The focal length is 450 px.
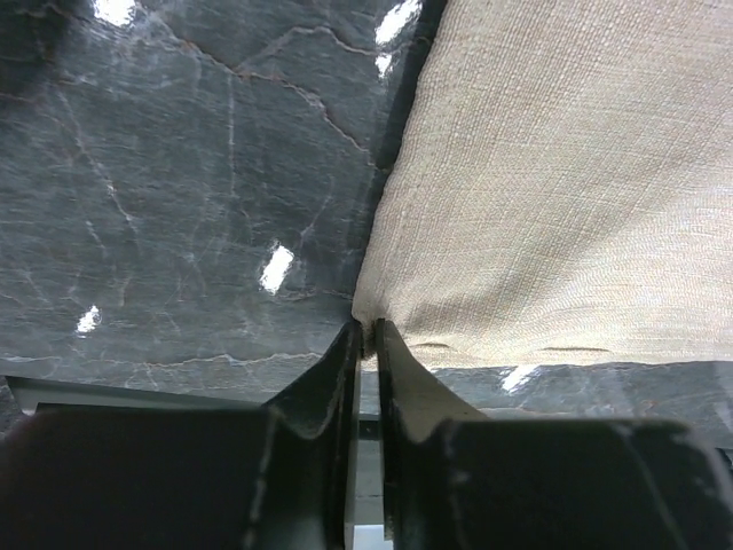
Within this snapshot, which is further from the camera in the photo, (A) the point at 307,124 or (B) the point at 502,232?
(B) the point at 502,232

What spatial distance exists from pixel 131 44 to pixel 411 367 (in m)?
0.087

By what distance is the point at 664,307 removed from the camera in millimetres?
172

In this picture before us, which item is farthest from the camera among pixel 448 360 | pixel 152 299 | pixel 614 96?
pixel 448 360

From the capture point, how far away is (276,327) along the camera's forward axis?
0.488 ft

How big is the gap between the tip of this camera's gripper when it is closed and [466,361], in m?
0.052

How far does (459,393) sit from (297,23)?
16.4cm

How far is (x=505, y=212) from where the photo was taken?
5.02 inches

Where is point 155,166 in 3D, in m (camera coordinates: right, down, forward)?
(-0.049, -0.025, 0.101)

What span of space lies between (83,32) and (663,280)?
18.2 cm

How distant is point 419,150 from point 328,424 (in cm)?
6.9

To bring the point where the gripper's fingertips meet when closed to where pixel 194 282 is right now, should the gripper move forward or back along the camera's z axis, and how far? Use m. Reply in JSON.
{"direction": "back", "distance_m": 0.021}

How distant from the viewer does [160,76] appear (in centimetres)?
8.8

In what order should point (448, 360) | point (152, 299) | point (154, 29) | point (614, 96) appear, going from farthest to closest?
1. point (448, 360)
2. point (152, 299)
3. point (614, 96)
4. point (154, 29)

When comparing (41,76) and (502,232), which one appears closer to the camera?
(41,76)

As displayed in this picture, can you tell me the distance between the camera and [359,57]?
0.091m

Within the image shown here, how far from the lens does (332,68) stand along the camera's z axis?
0.302ft

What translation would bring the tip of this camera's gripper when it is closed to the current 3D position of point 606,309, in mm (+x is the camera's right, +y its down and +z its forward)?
(88, -6, 16)

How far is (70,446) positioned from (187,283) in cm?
10.1

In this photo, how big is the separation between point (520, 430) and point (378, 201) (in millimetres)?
91

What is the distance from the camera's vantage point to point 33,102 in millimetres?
87

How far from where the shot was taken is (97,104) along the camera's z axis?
3.53 inches

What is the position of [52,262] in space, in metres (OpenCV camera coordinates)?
(-0.083, -0.004, 0.115)

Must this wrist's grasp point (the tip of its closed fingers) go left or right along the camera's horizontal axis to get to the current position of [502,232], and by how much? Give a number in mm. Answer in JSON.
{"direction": "right", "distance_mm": 40}

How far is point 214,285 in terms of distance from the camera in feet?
0.429

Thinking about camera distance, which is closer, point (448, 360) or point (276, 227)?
point (276, 227)

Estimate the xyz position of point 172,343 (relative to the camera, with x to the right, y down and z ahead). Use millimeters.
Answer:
(-66, 22, 146)
